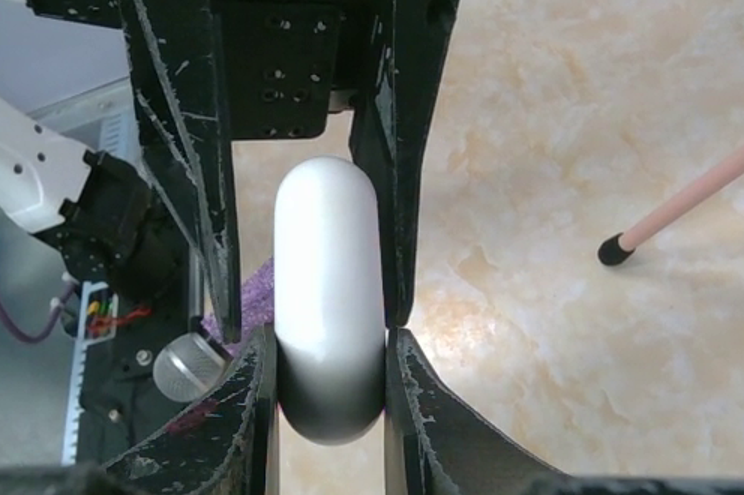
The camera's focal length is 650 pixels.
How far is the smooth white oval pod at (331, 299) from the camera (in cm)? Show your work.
Actual size ≈ 2.2 cm
Edges: (274, 301), (381, 299)
Apparent size = sqrt((381 - 274)^2 + (301 - 299)^2) = 107 px
Depth = focal length * actual size / apparent size = 650 * 2.2 / 107 = 13.4 cm
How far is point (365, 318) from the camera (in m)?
0.134
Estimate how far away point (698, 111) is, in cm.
53.3
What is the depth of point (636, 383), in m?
0.442
